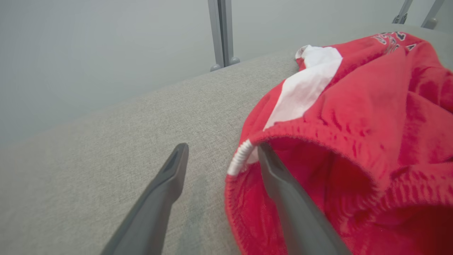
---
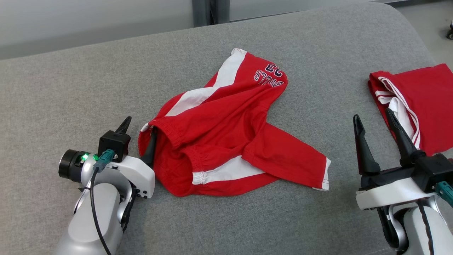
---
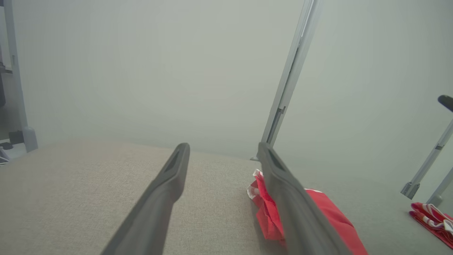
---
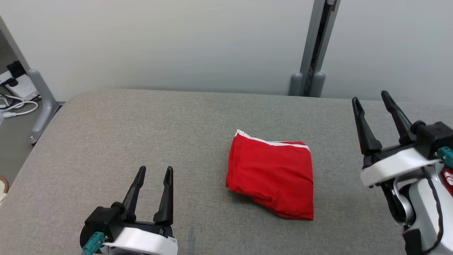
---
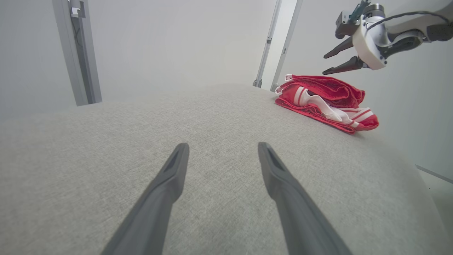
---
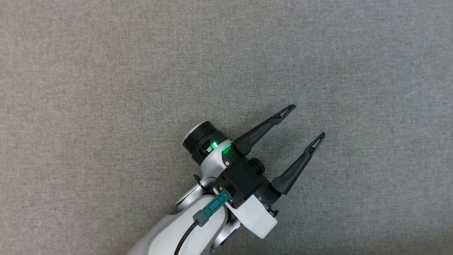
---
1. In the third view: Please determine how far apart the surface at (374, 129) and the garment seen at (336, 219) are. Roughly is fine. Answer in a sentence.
Between the surface at (374, 129) and the garment seen at (336, 219), the distance is 83 cm.
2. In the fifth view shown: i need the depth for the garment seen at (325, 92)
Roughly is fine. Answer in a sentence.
The garment seen at (325, 92) has a depth from the camera of 32 cm.
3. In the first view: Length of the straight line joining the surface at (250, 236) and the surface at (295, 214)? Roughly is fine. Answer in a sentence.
The real-world distance between the surface at (250, 236) and the surface at (295, 214) is approximately 5 cm.
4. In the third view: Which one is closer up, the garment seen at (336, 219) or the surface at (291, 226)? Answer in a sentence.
Checking the garment seen at (336, 219) against the surface at (291, 226), the one with less depth is the surface at (291, 226).
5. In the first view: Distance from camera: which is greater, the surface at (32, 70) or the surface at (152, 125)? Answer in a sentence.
Looking at the surface at (32, 70) and the surface at (152, 125), the one further back is the surface at (32, 70).
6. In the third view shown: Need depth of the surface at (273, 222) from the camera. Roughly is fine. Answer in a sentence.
The surface at (273, 222) lies at roughly 22 cm from the camera.
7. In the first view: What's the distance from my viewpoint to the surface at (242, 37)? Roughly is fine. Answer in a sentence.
The distance between the lens and the surface at (242, 37) is 55 cm.
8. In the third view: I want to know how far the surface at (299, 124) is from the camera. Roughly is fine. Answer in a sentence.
From where the picture was taken, the surface at (299, 124) is about 79 cm away.
